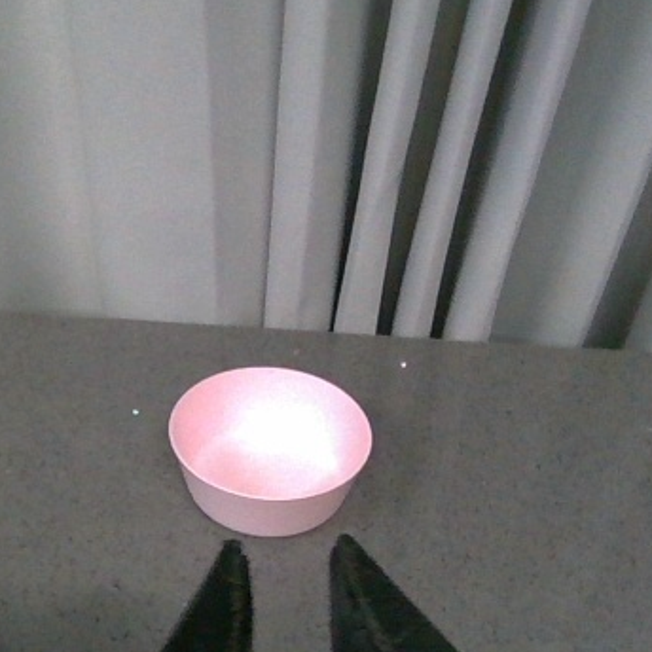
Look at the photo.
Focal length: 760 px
Prompt: I want to know how far the pink bowl at pixel 271,444 is from the camera. (in inches)
Response: 19.4 inches.

Prompt: Tell me how wide the pink bowl at pixel 271,444 is. (in inches)
Response: Something like 4.5 inches.

